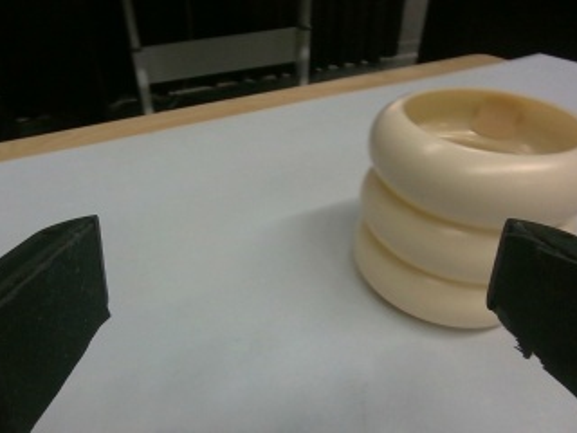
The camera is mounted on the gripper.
Which of the spot at pixel x=467, y=352 and the spot at pixel x=17, y=396 is at the front, depth-wise?
the spot at pixel x=17, y=396
Could you estimate how much farther the spot at pixel x=134, y=98 is from the camera than the spot at pixel x=384, y=365 (mm)? No need to be exact. Say it as you would aloud.
one thousand seven hundred seventy-four millimetres
Report the depth value at the holder located at x=482, y=197. In mm, please. No need to be exact. Say it as you would aloud.
one hundred sixty-one millimetres
Estimate, in the real 3D scene, the distance from the spot at pixel x=384, y=365 to the holder located at x=482, y=197. In mm, please. No need to be exact. Say it as you would aloud.
ninety-two millimetres
